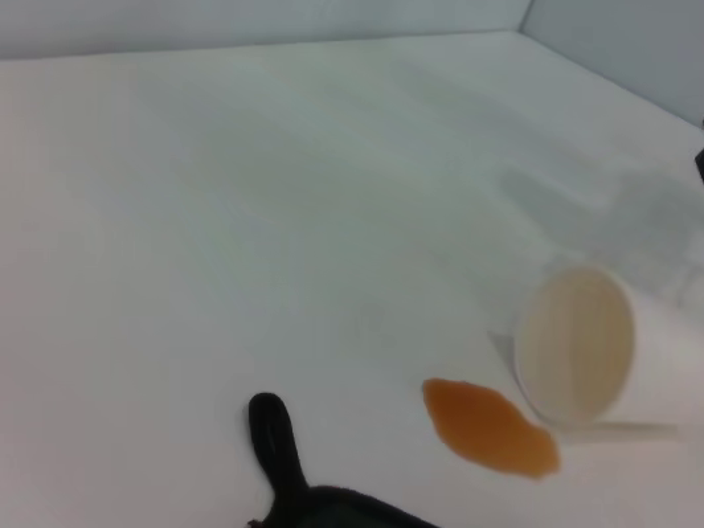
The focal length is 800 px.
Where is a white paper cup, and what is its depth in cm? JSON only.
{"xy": [605, 355], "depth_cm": 35.7}
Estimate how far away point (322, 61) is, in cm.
66.2
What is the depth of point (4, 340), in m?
0.297
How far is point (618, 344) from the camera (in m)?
0.351
